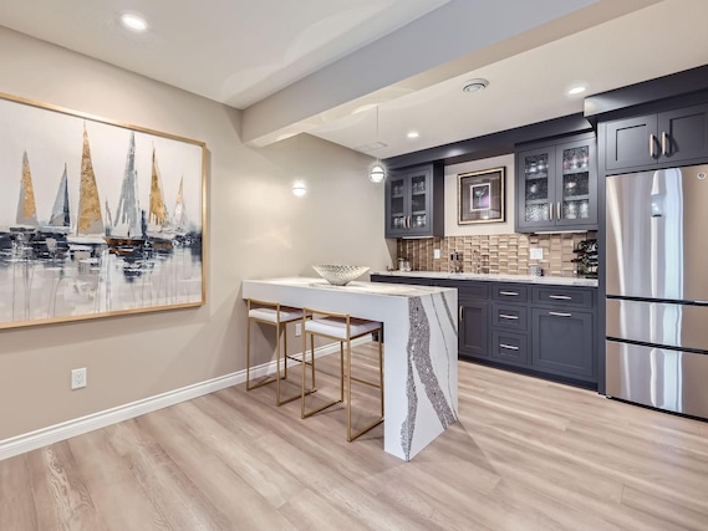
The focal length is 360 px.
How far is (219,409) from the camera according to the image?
9.06 ft

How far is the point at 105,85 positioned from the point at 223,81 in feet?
2.62

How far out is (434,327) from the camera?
2.37 metres

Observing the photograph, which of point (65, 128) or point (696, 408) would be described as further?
point (696, 408)

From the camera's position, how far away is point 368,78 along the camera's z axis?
233cm

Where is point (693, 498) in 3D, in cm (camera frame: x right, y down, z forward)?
(166, 114, 183)

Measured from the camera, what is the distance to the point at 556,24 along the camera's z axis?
1.69m

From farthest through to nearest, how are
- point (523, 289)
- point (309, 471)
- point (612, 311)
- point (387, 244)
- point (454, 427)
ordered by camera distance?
point (387, 244) > point (523, 289) > point (612, 311) > point (454, 427) > point (309, 471)

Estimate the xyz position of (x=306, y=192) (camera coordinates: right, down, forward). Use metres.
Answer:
(-0.52, -0.80, 3.95)

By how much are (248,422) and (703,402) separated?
323cm

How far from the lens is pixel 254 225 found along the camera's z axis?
344 centimetres

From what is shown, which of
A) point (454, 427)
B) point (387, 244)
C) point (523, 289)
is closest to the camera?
point (454, 427)

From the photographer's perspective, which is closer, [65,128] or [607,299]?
[65,128]

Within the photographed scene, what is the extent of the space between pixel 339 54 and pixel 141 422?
9.56 feet

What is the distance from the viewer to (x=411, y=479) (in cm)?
195

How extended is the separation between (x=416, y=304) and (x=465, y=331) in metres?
2.07

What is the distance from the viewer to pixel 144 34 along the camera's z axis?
2.17 metres

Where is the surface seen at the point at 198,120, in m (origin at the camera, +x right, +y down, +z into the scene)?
(-1.31, -1.22, 3.00)

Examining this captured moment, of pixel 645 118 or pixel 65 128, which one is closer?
pixel 65 128

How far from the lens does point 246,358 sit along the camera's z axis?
3.28m

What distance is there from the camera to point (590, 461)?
212 cm

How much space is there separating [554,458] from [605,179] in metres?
2.21

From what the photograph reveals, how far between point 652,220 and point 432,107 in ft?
6.31
